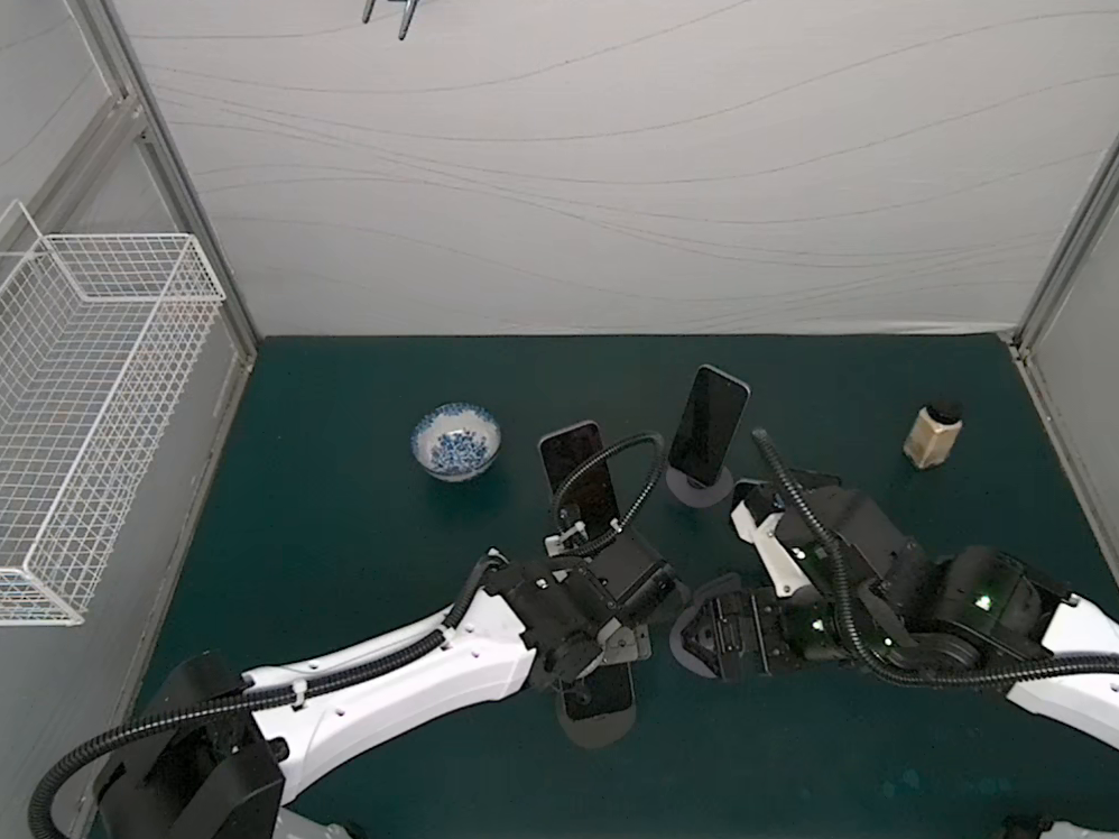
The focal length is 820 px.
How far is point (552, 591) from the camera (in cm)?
59.6
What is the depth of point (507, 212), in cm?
110.0
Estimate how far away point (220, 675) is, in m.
0.454
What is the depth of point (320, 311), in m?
1.231
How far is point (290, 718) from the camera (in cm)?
45.0
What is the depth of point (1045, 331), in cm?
124.4
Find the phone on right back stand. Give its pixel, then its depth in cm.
(712, 409), 110.1 cm
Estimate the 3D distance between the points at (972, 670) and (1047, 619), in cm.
5.4
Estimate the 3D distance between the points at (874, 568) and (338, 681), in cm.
33.5
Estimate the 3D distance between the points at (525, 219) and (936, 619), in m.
0.788
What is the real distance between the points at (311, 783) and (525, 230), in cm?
81.4
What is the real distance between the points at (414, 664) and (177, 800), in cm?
14.0
